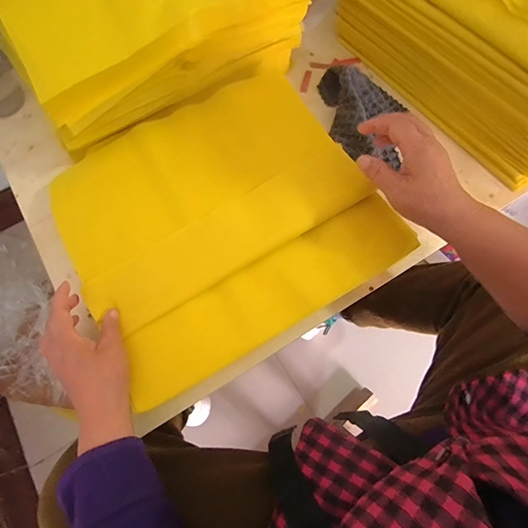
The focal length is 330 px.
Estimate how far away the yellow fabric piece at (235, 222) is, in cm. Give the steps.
Edges: (87, 307), (343, 149)
Actual span ≈ 36.0 cm
Apparent span = √((343 - 87)² + (307 - 149)²) = 301 px
Distance = focal length · actual span / apparent span = 330 · 36.0 / 301 = 39.5 cm
